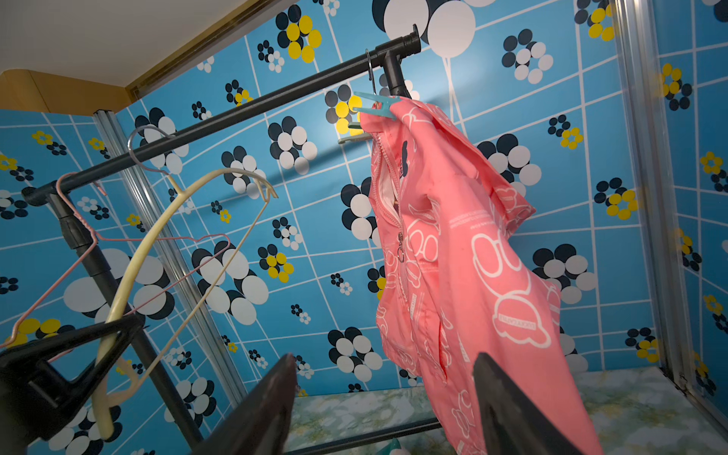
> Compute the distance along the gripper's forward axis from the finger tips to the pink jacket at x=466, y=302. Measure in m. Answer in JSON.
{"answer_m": 0.078}
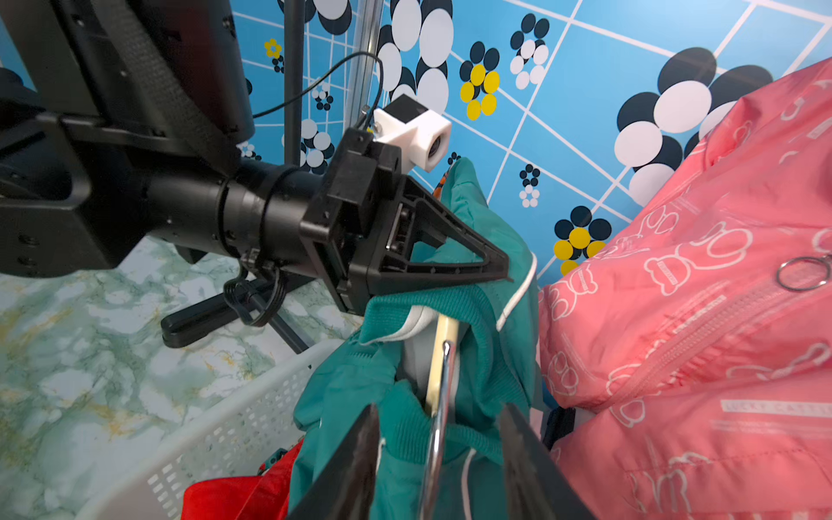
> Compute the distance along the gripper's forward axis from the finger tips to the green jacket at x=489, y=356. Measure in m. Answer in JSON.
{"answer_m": 0.052}
